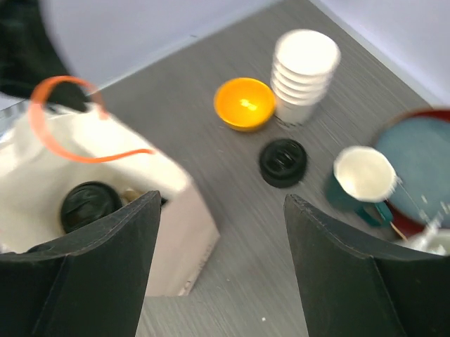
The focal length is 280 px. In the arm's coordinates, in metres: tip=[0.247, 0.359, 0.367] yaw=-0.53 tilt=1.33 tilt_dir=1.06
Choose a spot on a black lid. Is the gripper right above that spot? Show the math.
Black lid: pixel (283, 161)
Spot straight below the gripper: (238, 269)
Gap right in the image ≈ 0.084 m
Gap up in the image ≈ 0.175 m
Image right, in the arm's axes = (cos(yaw), sin(yaw)) = (cos(-0.53), sin(-0.53)) = (0.863, -0.506)
Image up, in the arm's axes = (-sin(yaw), cos(yaw)) = (0.506, 0.863)
Move = gap right × image right + gap up × image up = 0.084 × (0.863, -0.506) + 0.175 × (0.506, 0.863) = (0.161, 0.109) m
Target = tip + move = (0.247, 0.359) + (0.161, 0.109) = (0.408, 0.468) m
Length of the move = √(0.161² + 0.109²) = 0.194 m
Lined up (within 0.02 m)? 0.194 ≥ 0.02, so no
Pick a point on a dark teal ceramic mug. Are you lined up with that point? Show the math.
Dark teal ceramic mug: pixel (361, 182)
Spot straight below the gripper: (238, 269)
Gap right in the image ≈ 0.196 m
Gap up in the image ≈ 0.119 m
Image right, in the arm's axes = (cos(yaw), sin(yaw)) = (cos(-0.53), sin(-0.53)) = (0.863, -0.506)
Image up, in the arm's axes = (-sin(yaw), cos(yaw)) = (0.506, 0.863)
Move = gap right × image right + gap up × image up = 0.196 × (0.863, -0.506) + 0.119 × (0.506, 0.863) = (0.229, 0.004) m
Target = tip + move = (0.247, 0.359) + (0.229, 0.004) = (0.476, 0.363) m
Length of the move = √(0.229² + 0.004²) = 0.229 m
Lined up (within 0.02 m)? 0.229 ≥ 0.02, so no
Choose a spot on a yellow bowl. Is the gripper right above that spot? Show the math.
Yellow bowl: pixel (244, 101)
Spot straight below the gripper: (238, 269)
Gap right in the image ≈ 0.019 m
Gap up in the image ≈ 0.320 m
Image right, in the arm's axes = (cos(yaw), sin(yaw)) = (cos(-0.53), sin(-0.53)) = (0.863, -0.506)
Image up, in the arm's axes = (-sin(yaw), cos(yaw)) = (0.506, 0.863)
Move = gap right × image right + gap up × image up = 0.019 × (0.863, -0.506) + 0.320 × (0.506, 0.863) = (0.178, 0.267) m
Target = tip + move = (0.247, 0.359) + (0.178, 0.267) = (0.425, 0.626) m
Length of the move = √(0.178² + 0.267²) = 0.321 m
Lined up (within 0.02 m)? 0.321 ≥ 0.02, so no
